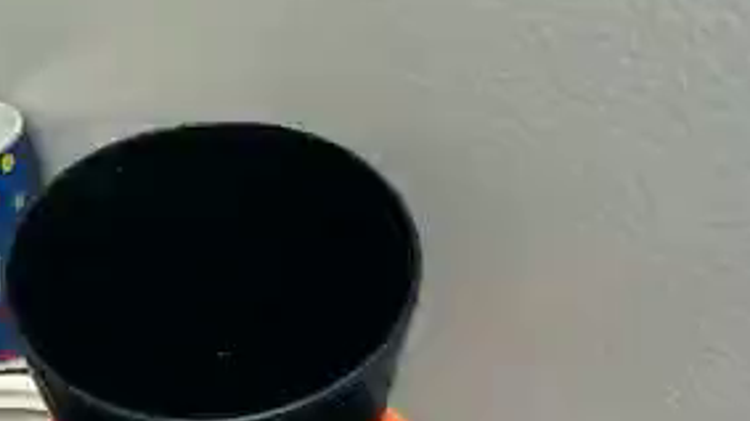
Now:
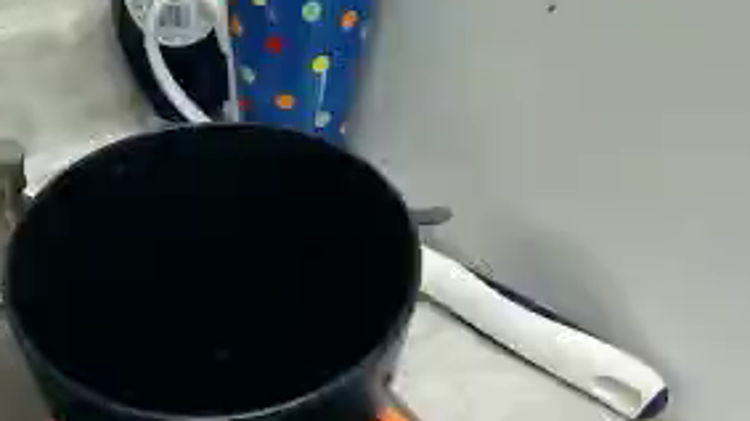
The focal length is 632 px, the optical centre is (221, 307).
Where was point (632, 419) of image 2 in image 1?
out of view
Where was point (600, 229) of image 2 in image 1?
hidden
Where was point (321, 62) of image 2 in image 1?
out of view
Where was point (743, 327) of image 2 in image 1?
out of view
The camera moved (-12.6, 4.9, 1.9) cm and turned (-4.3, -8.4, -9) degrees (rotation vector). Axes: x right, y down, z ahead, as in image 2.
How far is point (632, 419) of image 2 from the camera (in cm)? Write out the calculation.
Match in image 1: out of view, so can't triangulate
Depth ~ 28.6 cm
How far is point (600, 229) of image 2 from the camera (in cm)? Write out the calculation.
Match in image 1: hidden, so can't triangulate
Depth ~ 28.7 cm
